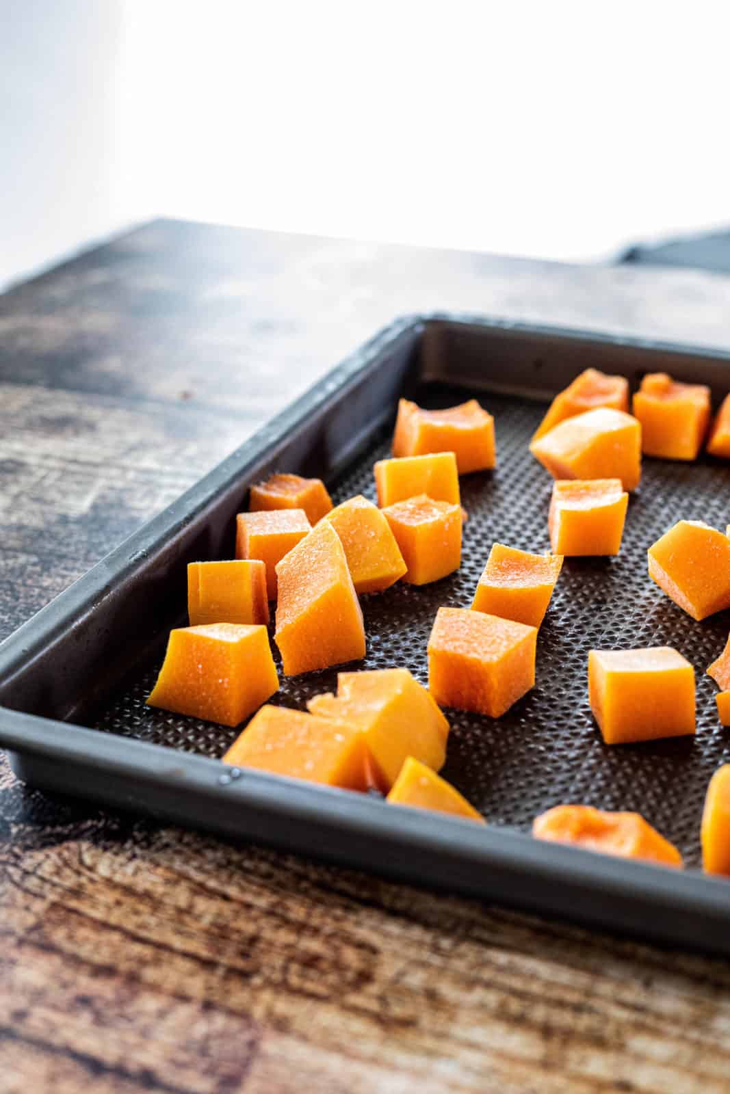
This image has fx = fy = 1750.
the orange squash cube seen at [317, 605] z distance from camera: 43.9 cm
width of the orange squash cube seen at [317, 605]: 2.1 cm
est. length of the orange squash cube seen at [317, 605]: 3.6 cm
